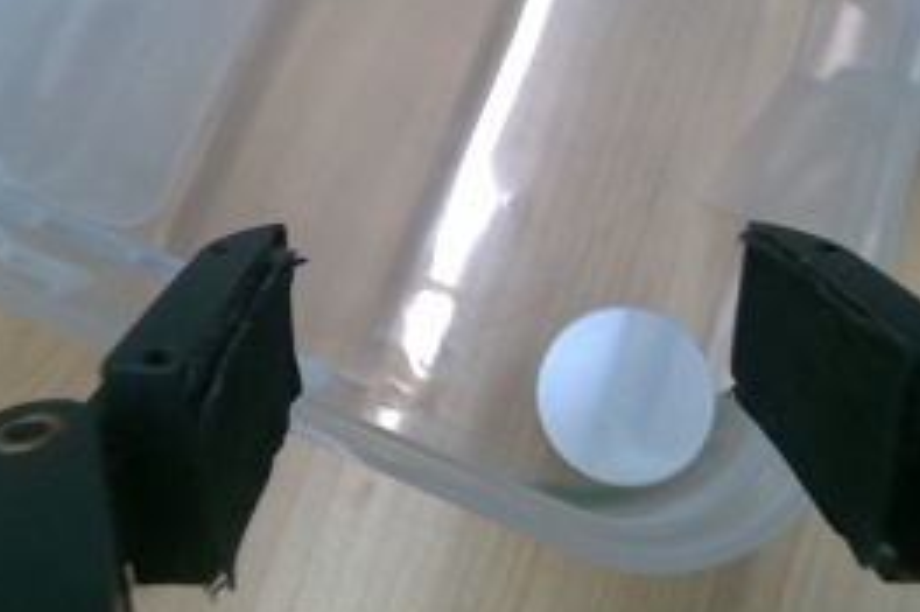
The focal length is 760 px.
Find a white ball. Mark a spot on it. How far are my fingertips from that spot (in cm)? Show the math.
Where the fingertips would meet: pixel (502, 285), depth ≈ 11.4 cm
White ball: pixel (624, 396), depth ≈ 22.0 cm
Ahead = object depth - fingertip depth = 22.0 - 11.4 = 10.6 cm
Right of the fingertips ≈ 4.5 cm
Down from the fingertips ≈ 4.0 cm
Straight-line distance = √(ahead² + right² + down²) = √(10.6² + 4.5² + 4.0²) = 12.2 cm
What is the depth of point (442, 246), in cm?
24.1
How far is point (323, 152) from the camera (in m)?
0.25
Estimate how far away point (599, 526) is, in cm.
21.7
